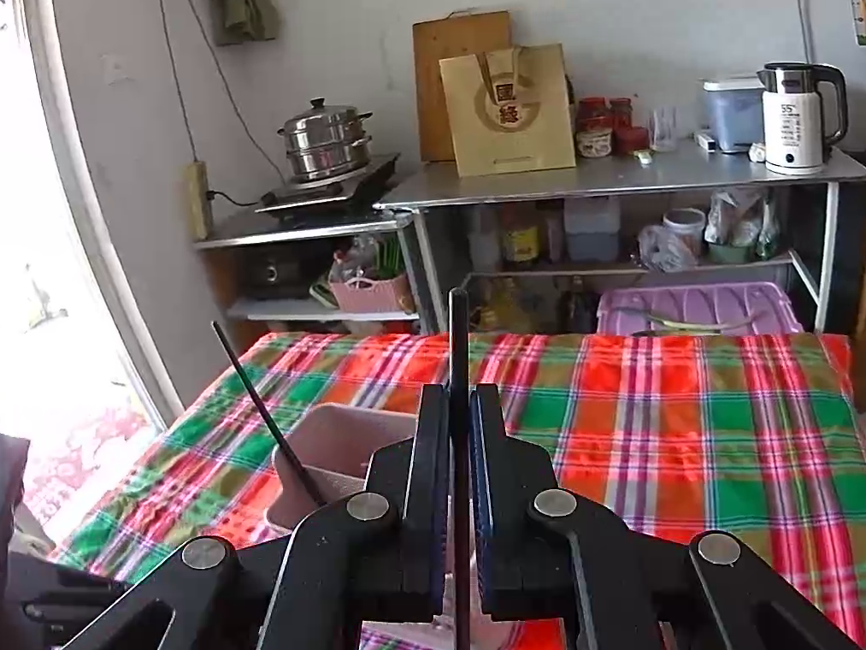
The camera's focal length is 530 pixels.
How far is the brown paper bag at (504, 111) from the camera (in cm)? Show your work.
True size ≈ 30.6 cm
Edge pixels: (449, 119), (568, 103)
Size in pixels = √((568 − 449)² + (119 − 103)²) = 120 px
Depth = focal length × true size / size in pixels = 530 × 30.6 / 120 = 135.2 cm
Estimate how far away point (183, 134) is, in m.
1.421
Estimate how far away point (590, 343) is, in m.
0.609
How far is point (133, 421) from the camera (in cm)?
173.4
